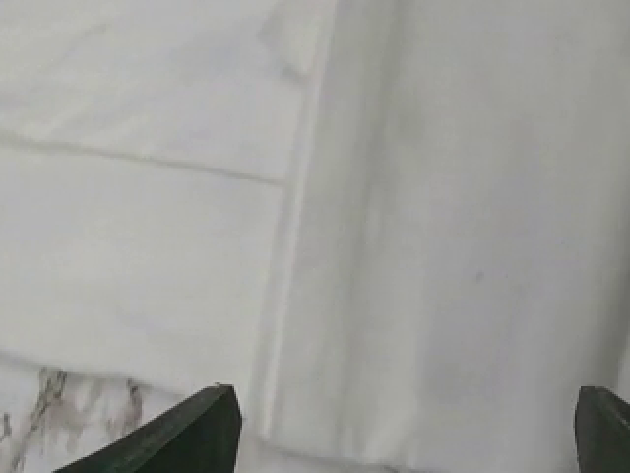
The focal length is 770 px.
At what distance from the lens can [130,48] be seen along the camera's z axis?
0.311 m

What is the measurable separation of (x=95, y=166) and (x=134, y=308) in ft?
0.191

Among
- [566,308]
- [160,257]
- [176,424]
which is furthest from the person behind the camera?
[160,257]

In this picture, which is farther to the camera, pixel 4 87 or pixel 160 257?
pixel 4 87

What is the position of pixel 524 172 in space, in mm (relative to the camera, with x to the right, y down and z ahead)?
(67, -21, 243)

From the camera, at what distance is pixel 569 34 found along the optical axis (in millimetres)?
246

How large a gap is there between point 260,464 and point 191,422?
5.61 inches

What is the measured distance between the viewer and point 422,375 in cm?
24.2

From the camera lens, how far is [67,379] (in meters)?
0.297

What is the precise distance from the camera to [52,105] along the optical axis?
0.322 meters

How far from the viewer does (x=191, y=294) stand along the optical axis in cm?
28.1

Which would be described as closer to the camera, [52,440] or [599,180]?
[599,180]

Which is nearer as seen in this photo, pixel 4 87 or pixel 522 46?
pixel 522 46

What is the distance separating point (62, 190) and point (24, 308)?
0.047m

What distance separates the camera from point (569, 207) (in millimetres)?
235

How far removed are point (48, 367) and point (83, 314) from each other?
0.025 m

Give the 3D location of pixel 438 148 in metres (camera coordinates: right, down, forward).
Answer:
(0.040, -0.029, 0.253)

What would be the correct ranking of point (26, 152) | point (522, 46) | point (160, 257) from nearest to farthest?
point (522, 46), point (160, 257), point (26, 152)

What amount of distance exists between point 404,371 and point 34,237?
0.157 meters

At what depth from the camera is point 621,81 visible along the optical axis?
236 millimetres

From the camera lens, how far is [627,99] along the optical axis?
0.235m

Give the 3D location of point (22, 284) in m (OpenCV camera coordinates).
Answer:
(-0.110, 0.019, 0.311)

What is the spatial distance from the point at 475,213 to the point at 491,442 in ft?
0.238
